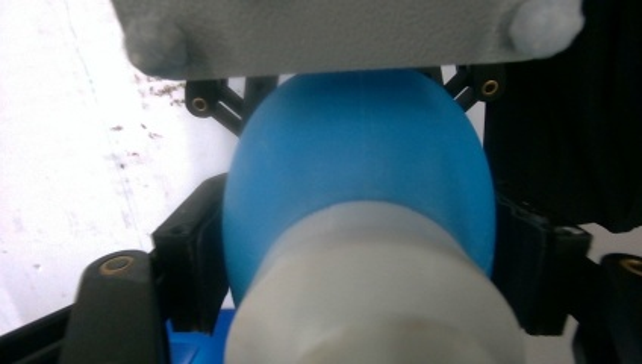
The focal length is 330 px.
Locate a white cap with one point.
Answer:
[370,288]

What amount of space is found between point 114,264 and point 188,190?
22.0 centimetres

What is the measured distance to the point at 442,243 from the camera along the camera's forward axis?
54 mm

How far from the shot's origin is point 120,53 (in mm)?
246

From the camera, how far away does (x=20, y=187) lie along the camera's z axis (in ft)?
0.947

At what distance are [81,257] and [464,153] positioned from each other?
359 mm

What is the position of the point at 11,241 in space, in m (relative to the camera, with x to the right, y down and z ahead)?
(-0.292, 0.056, 0.308)

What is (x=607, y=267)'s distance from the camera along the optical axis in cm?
6.5

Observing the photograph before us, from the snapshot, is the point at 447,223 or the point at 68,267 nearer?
the point at 447,223

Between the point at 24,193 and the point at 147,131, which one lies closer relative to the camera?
the point at 147,131

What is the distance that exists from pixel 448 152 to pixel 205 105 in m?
0.079

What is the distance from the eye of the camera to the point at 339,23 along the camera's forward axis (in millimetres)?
61

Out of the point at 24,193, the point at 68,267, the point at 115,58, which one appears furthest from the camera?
the point at 68,267

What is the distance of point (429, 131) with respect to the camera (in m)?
0.070

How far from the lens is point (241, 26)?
6.2 cm

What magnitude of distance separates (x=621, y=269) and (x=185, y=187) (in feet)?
0.905

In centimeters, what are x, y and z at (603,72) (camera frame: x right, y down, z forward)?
(26.1, -10.2, 30.2)

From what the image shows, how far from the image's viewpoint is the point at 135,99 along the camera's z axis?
25.7 centimetres
